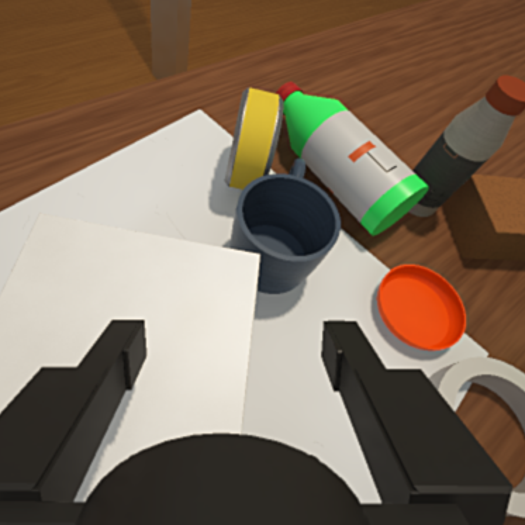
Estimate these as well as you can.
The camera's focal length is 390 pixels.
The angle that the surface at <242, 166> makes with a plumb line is 13°.
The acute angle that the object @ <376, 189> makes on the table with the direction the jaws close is 54°.
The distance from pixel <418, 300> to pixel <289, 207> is 140 mm.
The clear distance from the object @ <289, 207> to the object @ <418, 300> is 58 mm.
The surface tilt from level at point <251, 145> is 52°.
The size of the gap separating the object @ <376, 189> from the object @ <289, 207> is 24 mm.
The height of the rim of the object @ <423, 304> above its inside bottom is 13 mm.
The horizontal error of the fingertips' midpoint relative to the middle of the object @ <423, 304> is 188 mm.
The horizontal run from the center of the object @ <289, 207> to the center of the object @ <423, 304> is 132 mm.
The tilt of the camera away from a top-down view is 32°.
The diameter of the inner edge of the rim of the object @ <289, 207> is 70 mm.
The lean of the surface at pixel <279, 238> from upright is 89°.
